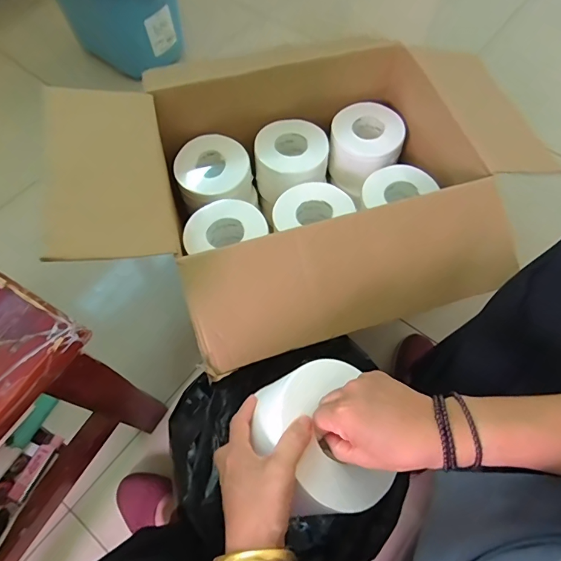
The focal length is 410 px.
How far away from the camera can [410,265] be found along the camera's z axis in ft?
1.841

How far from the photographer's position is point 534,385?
16.70 inches

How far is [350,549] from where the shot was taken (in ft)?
1.639

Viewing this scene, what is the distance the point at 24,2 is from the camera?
3.955 feet

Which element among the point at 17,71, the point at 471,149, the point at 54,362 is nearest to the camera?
the point at 54,362

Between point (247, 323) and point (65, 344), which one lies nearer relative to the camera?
point (65, 344)

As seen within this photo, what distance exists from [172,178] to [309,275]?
0.312m

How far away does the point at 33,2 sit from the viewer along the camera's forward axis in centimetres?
120.0

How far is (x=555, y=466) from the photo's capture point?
0.284 meters

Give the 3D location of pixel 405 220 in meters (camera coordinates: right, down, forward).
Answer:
(0.170, -0.081, 0.559)

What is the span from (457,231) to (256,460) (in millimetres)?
410

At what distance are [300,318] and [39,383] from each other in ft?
0.992

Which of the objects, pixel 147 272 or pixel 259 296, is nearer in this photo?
pixel 259 296

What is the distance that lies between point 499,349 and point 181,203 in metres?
0.532

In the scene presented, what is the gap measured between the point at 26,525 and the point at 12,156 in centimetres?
78.6

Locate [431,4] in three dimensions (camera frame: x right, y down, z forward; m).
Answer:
(0.478, -0.875, 1.302)

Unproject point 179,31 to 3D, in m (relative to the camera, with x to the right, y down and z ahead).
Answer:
(-0.248, -0.610, 1.005)

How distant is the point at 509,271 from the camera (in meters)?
0.565

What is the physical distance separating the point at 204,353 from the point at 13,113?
0.861 meters

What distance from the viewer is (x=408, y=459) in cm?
31.3

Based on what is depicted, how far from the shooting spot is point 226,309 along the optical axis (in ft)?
1.718

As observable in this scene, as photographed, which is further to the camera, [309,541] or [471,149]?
[471,149]

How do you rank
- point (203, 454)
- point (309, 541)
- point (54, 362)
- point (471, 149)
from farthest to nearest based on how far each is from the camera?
point (471, 149)
point (309, 541)
point (203, 454)
point (54, 362)
